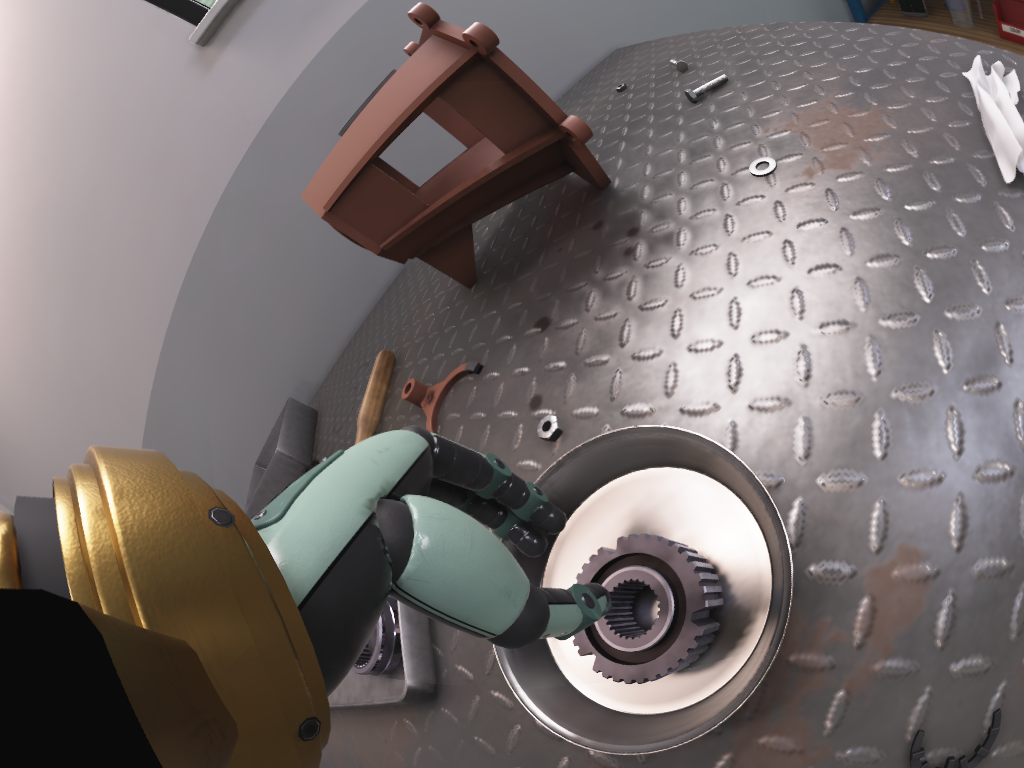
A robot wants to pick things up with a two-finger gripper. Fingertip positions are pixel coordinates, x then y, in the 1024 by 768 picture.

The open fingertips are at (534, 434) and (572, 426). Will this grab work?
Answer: Yes

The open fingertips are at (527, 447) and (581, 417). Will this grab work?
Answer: Yes

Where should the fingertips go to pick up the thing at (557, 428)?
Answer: [[538, 455], [567, 404]]

